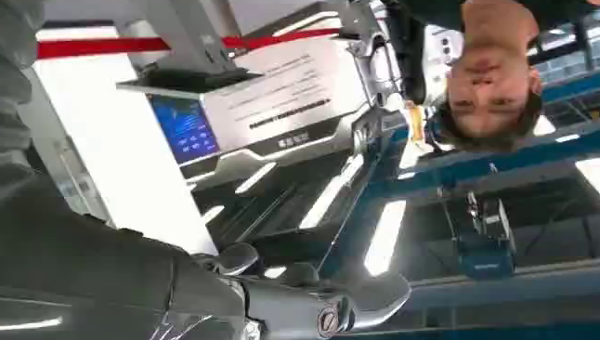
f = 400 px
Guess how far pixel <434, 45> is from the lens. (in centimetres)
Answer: That's 182.3 cm.
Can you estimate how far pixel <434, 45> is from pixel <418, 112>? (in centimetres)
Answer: Close to 32.9 cm.
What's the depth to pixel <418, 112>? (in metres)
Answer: Estimated at 1.980 m.
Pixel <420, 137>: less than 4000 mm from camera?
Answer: Yes
